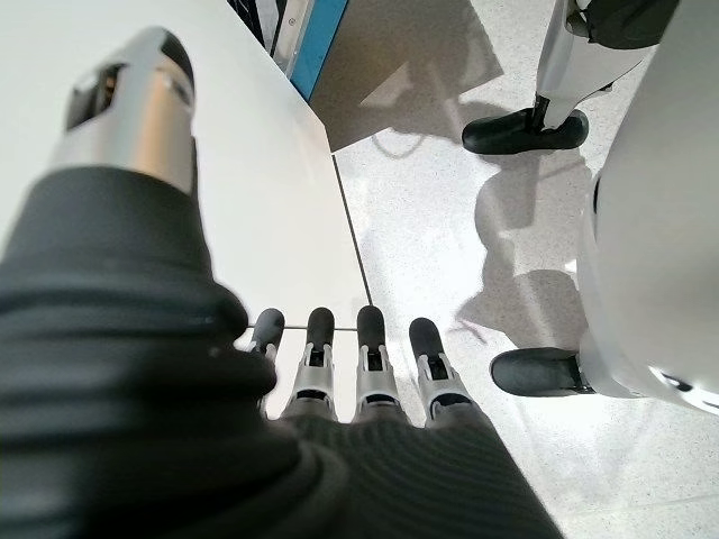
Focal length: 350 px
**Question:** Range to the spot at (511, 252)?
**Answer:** Depth: 51.6 cm.

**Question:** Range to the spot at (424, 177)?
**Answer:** Depth: 58.7 cm.

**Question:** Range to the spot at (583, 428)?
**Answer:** Depth: 43.7 cm.

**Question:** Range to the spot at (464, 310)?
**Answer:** Depth: 51.2 cm.

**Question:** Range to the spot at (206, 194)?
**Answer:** Depth: 24.7 cm.

